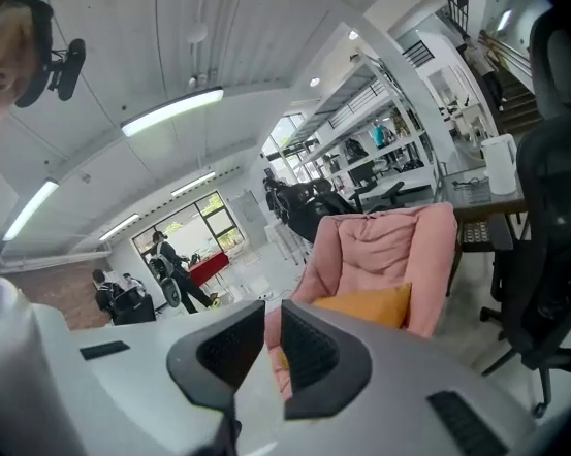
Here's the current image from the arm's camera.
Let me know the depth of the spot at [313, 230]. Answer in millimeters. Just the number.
983
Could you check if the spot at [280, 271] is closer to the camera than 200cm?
No.
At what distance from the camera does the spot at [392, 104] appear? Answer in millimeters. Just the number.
1239
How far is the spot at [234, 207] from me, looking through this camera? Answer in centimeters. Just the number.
476.9
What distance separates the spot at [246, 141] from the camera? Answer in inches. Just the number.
143.0
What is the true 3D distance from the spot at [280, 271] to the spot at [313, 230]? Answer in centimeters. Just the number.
183.2
